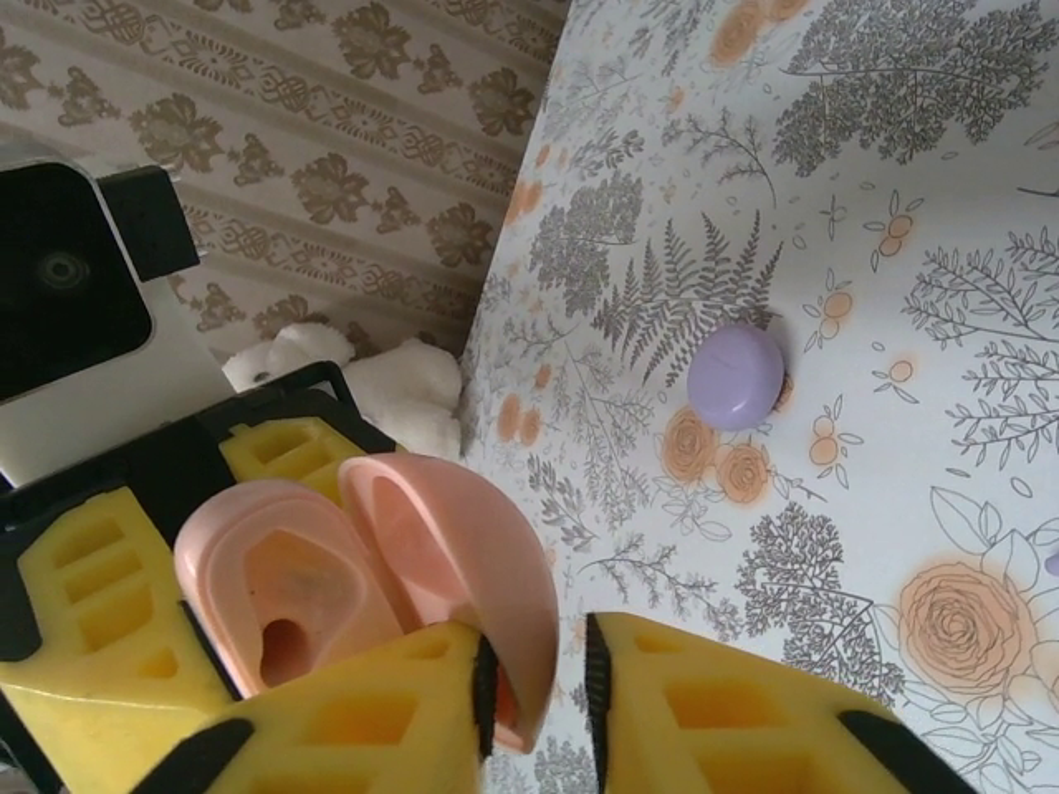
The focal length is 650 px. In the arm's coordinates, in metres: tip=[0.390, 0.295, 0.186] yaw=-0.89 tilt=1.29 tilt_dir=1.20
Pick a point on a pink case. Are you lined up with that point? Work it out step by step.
Pink case: pixel (295, 583)
Spot straight below the gripper: (542, 642)
Offset right in the image ≈ -0.006 m
Offset up in the image ≈ 0.006 m
Image right, in the arm's axes = (cos(yaw), sin(yaw)) = (cos(-0.89), sin(-0.89)) = (0.629, -0.777)
Image up, in the arm's axes = (-sin(yaw), cos(yaw)) = (0.777, 0.629)
Move = offset right × image right + offset up × image up = -0.006 × (0.629, -0.777) + 0.006 × (0.777, 0.629) = (0.001, 0.008) m
Goal = tip + move = (0.390, 0.295) + (0.001, 0.008) = (0.391, 0.303) m
Distance to move = √(0.001² + 0.008²) = 0.008 m
Lined up (within 0.02 m)? 0.008 < 0.02, so yes
